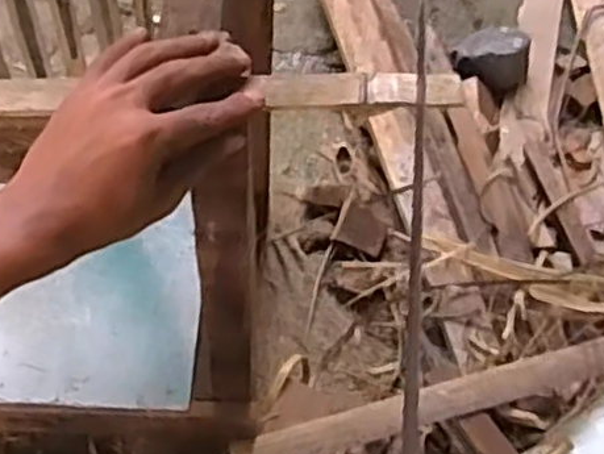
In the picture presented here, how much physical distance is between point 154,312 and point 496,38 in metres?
0.645

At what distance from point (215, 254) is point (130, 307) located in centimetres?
31.5

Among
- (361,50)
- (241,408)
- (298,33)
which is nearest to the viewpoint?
(241,408)

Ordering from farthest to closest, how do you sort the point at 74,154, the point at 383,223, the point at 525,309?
the point at 383,223 → the point at 525,309 → the point at 74,154

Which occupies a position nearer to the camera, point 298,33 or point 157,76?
point 157,76

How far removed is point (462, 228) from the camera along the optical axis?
3.393 ft

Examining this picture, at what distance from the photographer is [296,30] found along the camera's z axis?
53.59 inches

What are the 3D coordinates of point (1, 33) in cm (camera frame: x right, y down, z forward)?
(-32.4, -20.9, 89.5)

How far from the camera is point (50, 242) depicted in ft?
1.395

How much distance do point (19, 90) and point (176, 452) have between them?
1.829 feet

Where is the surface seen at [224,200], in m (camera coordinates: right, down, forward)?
(-0.052, -0.018, 0.569)

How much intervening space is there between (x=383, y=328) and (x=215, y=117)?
0.602 metres

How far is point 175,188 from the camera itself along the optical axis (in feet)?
1.517

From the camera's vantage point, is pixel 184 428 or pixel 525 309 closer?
pixel 184 428

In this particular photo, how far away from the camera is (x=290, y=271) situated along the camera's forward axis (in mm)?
1070

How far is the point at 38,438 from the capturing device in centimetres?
94.8

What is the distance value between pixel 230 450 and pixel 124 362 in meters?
0.144

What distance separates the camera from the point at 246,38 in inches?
30.69

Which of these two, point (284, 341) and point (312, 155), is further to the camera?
point (312, 155)

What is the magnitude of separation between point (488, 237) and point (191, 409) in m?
0.417

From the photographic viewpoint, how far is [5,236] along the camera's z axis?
0.411m

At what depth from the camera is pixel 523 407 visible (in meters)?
0.900

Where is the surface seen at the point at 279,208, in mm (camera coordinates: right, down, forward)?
(-30, -25, 1126)
